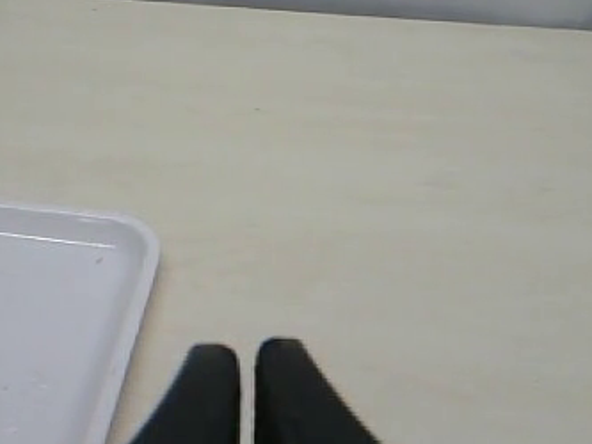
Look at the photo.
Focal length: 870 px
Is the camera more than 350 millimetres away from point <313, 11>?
yep
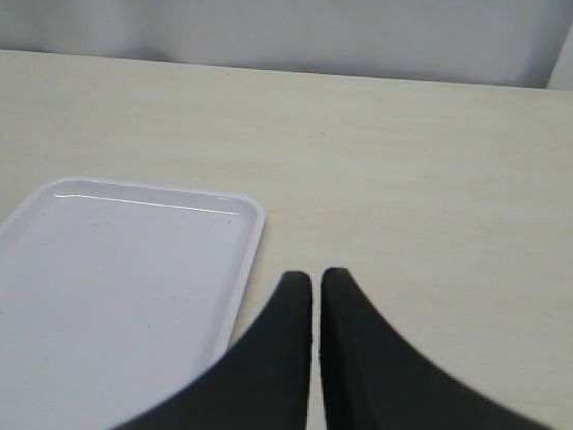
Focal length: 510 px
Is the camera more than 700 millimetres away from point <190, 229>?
nope
